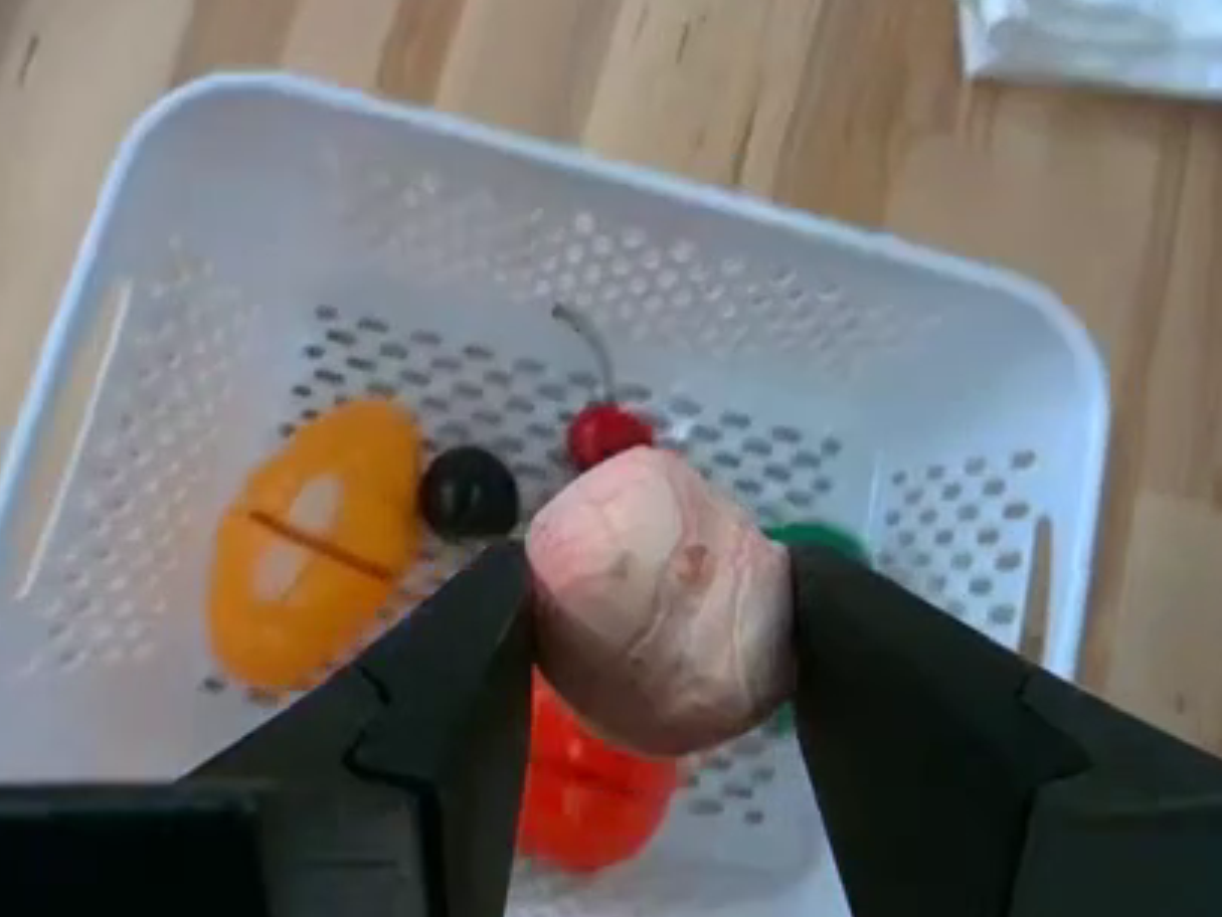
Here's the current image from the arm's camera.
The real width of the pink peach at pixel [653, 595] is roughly 0.027 m.
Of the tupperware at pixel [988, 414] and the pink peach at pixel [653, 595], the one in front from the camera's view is the pink peach.
